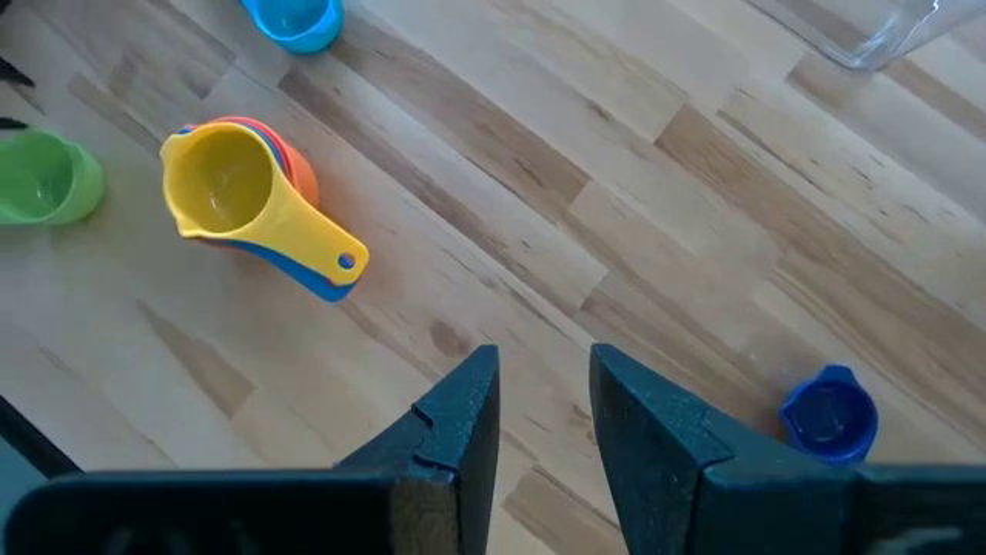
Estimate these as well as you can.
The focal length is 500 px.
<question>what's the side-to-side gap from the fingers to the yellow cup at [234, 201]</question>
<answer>Left 0.194 metres</answer>
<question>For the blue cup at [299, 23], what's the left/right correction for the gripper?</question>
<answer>Left 0.163 metres</answer>
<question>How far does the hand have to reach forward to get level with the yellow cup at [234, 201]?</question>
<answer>About 0.240 metres</answer>
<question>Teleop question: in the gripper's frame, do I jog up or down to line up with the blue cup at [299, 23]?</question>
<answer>Up</answer>
